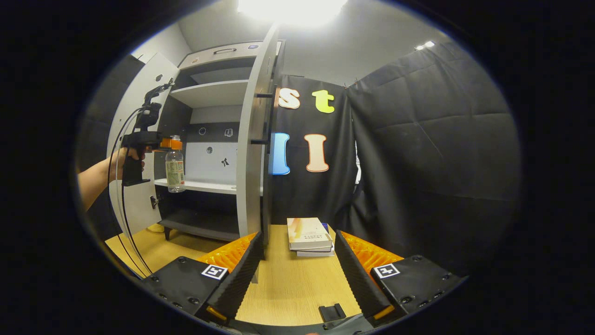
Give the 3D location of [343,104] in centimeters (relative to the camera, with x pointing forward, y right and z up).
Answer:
(111.1, 39.3, 64.1)

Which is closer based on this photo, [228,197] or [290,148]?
[228,197]

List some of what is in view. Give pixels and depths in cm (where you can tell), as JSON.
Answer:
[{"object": "bottle", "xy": [175, 170], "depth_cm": 34.4}, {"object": "wooden table", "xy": [288, 284]}]

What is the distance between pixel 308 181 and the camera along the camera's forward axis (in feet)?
3.282

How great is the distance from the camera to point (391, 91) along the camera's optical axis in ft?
2.208

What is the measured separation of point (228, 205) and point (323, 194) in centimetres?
63.8

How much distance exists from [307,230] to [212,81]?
3.424 feet

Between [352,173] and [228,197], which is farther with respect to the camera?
[352,173]

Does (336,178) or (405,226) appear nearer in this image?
(405,226)

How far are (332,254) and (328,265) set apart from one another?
0.258 ft

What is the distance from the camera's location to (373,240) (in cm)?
75.1

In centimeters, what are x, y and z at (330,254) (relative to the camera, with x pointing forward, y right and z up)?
(55.2, 14.9, -42.4)

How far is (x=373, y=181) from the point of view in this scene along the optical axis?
2.779 feet

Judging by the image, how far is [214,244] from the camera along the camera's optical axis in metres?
0.538

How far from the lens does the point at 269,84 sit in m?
0.406

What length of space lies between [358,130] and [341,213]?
0.724 metres

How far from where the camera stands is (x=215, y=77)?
55.8 cm

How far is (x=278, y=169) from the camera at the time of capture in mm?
886
